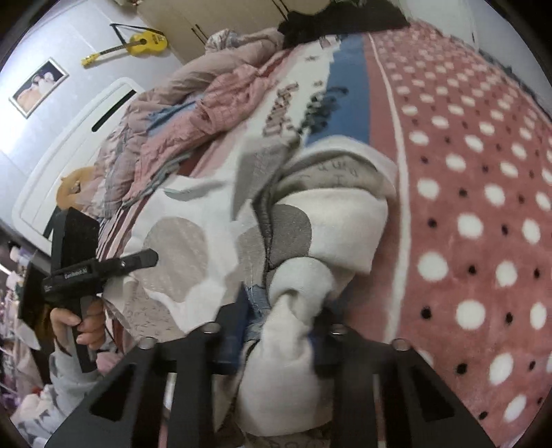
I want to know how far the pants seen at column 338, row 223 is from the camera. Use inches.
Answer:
3.8 in
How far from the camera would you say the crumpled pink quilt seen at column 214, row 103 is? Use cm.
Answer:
35.8 cm
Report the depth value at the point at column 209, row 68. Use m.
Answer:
0.623 m
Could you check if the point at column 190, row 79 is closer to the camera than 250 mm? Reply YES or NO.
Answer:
NO
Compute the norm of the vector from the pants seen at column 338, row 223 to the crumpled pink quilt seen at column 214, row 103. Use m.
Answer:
0.394 m
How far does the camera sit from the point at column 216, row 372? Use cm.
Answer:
6.5 cm
